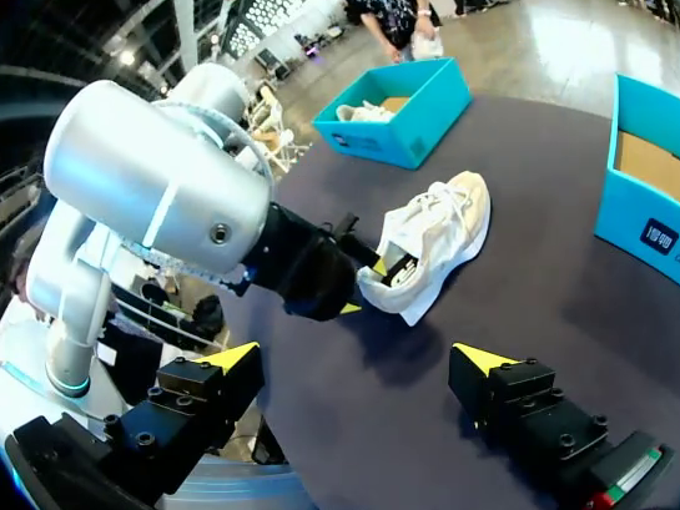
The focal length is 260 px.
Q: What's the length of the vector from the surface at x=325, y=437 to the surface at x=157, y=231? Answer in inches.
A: My estimate is 16.6 in.
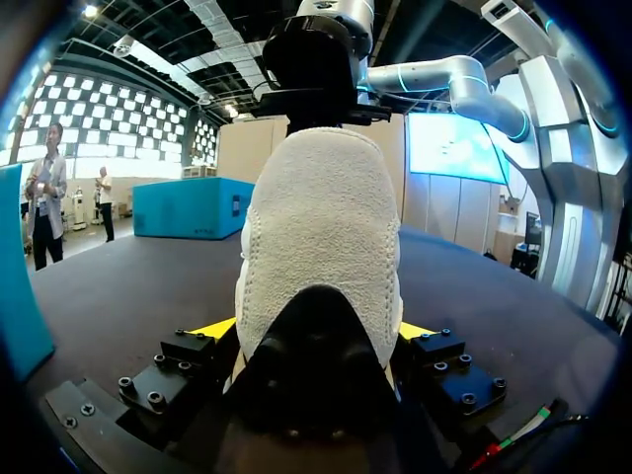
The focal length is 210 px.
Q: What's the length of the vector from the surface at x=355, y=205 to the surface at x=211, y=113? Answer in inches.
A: My estimate is 312.3 in.
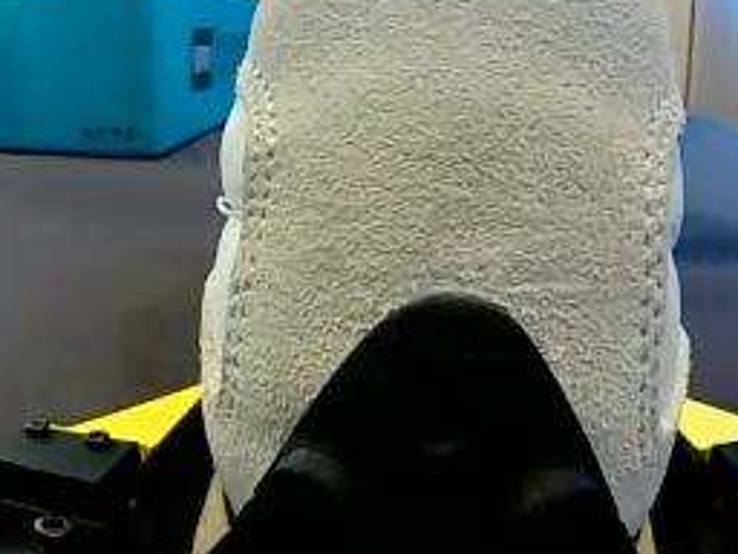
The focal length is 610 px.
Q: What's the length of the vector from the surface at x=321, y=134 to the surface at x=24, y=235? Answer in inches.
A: My estimate is 10.5 in.
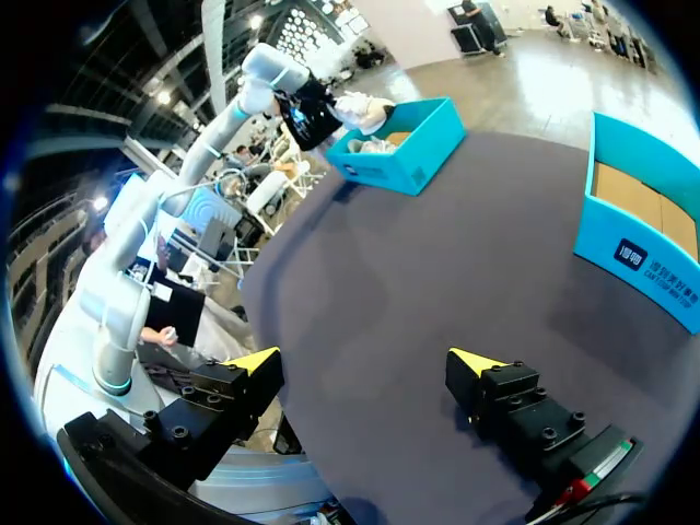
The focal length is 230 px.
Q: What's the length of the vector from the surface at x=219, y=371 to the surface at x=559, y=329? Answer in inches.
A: My estimate is 16.0 in.
